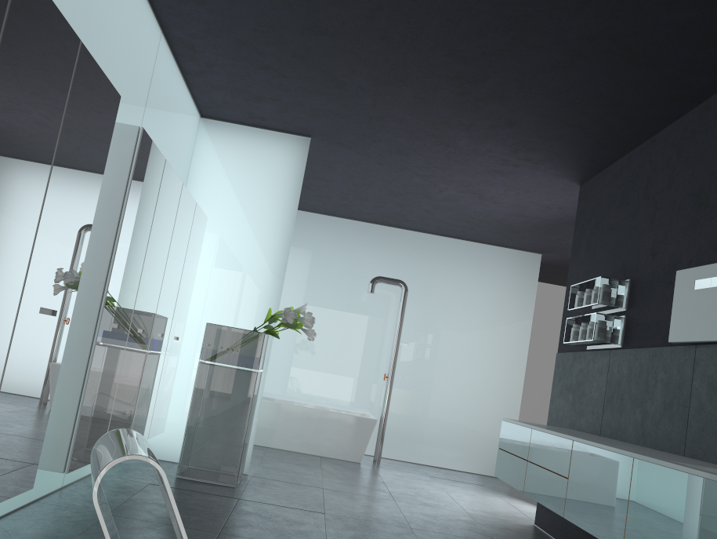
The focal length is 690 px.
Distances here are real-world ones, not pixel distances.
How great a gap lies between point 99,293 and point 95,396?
684 millimetres

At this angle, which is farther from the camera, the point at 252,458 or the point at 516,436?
the point at 252,458

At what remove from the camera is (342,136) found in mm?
7687

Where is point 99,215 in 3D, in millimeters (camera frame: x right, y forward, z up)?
(-1641, 4390, 343)

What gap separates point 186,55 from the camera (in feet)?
20.5

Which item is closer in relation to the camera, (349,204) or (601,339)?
(601,339)

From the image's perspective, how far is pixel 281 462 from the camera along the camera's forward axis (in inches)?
343

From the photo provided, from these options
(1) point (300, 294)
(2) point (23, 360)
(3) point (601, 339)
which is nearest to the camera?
(2) point (23, 360)

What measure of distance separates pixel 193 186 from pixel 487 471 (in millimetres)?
6755

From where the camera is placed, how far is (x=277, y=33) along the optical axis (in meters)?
5.55

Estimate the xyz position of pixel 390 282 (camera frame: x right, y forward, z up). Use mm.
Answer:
(499, 10823, -196)

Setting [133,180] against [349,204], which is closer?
[133,180]

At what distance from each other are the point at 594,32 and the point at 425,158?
3.30m

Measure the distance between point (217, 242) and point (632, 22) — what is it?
472cm

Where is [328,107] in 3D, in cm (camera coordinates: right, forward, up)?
(-30, 691, 161)

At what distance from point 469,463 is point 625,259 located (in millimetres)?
5884

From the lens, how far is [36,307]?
330cm

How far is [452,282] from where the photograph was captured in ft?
38.2

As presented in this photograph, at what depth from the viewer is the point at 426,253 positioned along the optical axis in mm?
11699

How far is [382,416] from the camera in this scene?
10.5m

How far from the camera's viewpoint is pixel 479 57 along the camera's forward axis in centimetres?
539

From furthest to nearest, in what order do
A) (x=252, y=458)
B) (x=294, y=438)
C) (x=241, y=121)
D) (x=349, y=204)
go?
(x=349, y=204) > (x=294, y=438) > (x=252, y=458) > (x=241, y=121)

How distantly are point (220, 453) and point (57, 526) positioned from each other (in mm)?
2374
